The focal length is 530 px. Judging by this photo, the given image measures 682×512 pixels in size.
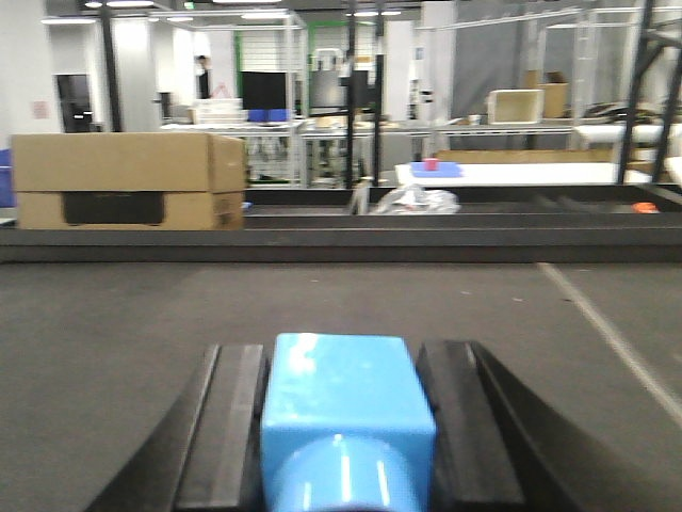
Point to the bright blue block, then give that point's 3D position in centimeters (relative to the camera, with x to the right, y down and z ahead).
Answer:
(346, 400), at (0.1, 2.7, 8.8)

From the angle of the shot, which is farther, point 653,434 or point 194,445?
point 653,434

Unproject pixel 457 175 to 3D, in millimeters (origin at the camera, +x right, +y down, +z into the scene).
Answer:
(501, -272, 2249)

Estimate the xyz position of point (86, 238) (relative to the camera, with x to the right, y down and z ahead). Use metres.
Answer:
(-0.556, -0.002, 1.171)

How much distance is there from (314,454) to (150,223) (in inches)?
46.52

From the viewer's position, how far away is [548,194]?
194.9 cm

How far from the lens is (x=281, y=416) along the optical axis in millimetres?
84

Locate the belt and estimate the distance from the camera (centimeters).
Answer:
(128, 321), 90.4 centimeters

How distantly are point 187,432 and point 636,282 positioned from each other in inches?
43.19

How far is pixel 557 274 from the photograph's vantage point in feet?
3.468

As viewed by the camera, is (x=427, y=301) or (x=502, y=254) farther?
(x=502, y=254)

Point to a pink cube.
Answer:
(429,164)

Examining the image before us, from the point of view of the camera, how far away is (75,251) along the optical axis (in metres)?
1.189

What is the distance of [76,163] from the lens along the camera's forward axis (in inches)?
45.67

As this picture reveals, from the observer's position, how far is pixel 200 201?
3.816 feet

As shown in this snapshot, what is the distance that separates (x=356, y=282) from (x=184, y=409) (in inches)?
37.68

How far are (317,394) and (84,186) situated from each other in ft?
4.016

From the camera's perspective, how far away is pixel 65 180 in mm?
1171

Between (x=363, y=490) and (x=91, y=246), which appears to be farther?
(x=91, y=246)

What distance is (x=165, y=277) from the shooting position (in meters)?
1.097
